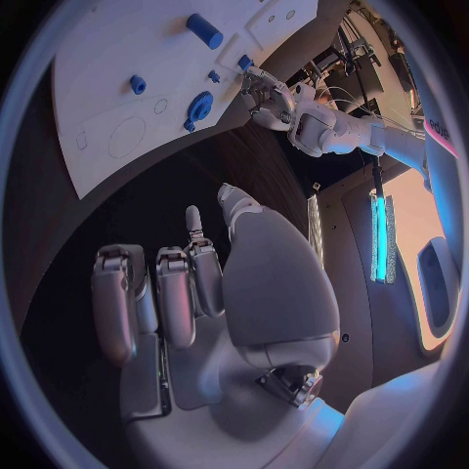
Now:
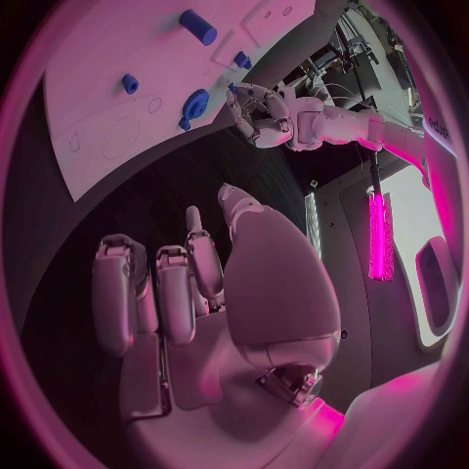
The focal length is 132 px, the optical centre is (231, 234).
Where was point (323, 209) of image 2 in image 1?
[326, 212]
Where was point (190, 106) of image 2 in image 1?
[194, 108]
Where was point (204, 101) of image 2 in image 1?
[209, 103]
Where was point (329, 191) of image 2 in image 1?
[332, 194]
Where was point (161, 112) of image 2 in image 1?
[167, 114]
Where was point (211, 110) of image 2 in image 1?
[215, 113]
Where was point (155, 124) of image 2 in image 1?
[161, 125]
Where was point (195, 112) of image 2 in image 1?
[200, 114]
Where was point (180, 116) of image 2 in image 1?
[185, 118]
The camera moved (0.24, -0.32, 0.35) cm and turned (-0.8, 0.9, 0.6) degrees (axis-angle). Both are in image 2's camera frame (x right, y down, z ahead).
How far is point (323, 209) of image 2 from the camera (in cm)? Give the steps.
In image 1: (326, 212)
Lens distortion: too large to triangulate
Estimated depth: about 197.6 cm
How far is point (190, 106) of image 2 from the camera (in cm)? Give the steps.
In image 1: (194, 108)
Lens distortion: too large to triangulate
Estimated depth: about 20.1 cm
